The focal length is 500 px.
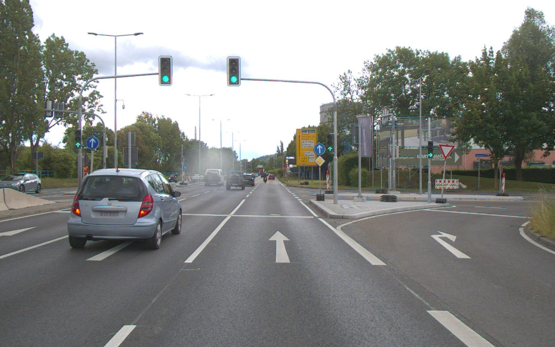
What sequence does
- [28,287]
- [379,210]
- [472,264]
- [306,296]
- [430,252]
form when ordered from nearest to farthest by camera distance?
[306,296], [28,287], [472,264], [430,252], [379,210]

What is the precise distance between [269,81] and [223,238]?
1349 cm

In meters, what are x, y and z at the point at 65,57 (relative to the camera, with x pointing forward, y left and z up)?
(68.93, 28.88, 15.03)

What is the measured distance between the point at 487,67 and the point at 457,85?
10.3ft

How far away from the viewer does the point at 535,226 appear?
557 inches

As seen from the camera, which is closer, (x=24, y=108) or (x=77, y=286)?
(x=77, y=286)

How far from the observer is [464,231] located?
47.6 feet

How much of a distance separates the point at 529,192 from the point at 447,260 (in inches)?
1612

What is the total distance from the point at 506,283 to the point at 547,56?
169ft

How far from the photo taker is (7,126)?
54.9 metres

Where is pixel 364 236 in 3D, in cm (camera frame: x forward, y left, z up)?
(1287, -222, -153)

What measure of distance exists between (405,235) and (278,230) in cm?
342

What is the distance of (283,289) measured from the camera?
22.4ft

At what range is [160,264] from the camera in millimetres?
8577

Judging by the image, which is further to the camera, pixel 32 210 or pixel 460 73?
pixel 460 73

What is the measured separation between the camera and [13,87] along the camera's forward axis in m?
56.2

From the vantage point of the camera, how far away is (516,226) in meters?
16.7

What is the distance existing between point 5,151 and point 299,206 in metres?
57.0

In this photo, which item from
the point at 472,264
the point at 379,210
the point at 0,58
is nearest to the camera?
the point at 472,264

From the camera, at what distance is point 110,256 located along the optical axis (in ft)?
30.9

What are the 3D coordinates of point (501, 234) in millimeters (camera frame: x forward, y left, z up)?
(13819, -6142, -1598)

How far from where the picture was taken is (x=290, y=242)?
11.6 m
